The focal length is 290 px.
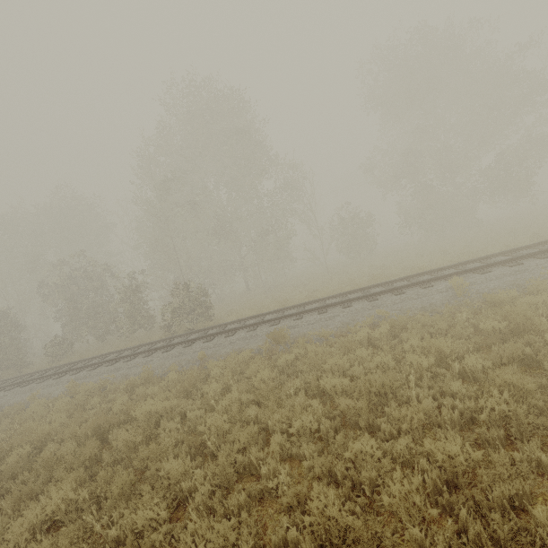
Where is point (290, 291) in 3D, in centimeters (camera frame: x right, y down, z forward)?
(124, 141, 2180)

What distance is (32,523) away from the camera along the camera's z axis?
4728 millimetres

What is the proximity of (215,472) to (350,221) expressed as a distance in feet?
84.2

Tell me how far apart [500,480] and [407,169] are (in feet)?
87.0

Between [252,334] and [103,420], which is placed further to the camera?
[252,334]

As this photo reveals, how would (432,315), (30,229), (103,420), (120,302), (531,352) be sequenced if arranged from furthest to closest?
(30,229) > (120,302) > (432,315) > (103,420) > (531,352)

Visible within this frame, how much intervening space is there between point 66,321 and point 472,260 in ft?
92.3

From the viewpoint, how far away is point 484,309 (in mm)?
8303

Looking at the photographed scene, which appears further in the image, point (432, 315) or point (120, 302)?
point (120, 302)

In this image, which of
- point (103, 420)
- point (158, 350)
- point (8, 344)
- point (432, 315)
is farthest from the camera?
point (8, 344)

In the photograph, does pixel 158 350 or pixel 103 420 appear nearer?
pixel 103 420

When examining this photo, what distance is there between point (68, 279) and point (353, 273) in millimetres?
20704

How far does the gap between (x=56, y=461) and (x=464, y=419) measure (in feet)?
26.9

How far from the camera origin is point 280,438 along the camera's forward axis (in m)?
5.00

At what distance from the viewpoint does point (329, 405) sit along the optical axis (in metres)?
5.95

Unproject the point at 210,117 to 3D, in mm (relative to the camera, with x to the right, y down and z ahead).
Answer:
(-4809, -11783, 21999)

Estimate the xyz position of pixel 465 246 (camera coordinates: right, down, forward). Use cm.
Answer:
(1137, -161, 1688)

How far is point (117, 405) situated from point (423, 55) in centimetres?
3034

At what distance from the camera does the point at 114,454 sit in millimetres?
6167

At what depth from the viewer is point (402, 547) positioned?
2.83m

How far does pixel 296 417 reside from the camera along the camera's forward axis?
5433 mm

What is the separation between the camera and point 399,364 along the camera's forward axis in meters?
6.75

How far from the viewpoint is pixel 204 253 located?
27081 mm
